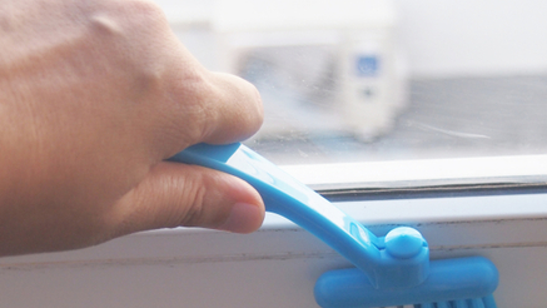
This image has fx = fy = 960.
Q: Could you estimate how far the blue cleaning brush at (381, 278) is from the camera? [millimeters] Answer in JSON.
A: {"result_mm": 323}
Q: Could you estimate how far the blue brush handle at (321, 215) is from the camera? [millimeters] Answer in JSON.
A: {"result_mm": 311}
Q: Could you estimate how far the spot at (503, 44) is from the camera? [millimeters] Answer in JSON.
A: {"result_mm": 385}
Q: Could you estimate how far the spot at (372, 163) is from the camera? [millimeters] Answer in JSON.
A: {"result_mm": 363}
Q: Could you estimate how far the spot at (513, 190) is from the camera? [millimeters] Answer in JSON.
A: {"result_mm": 346}
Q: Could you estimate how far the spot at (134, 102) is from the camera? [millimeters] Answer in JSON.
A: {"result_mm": 273}
